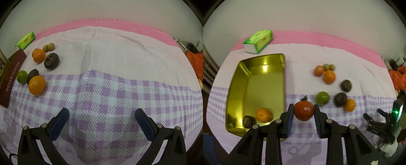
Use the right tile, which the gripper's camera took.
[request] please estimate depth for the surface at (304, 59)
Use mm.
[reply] about 287 millimeters
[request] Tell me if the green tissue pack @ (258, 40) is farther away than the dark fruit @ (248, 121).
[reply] yes
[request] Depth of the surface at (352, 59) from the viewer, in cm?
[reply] about 32.6 centimeters
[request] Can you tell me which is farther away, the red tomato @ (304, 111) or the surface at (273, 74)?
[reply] the surface at (273, 74)
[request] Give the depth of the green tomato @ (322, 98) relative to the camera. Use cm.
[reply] about 19.0 centimeters
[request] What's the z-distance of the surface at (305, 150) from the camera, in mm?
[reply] about 152 millimeters
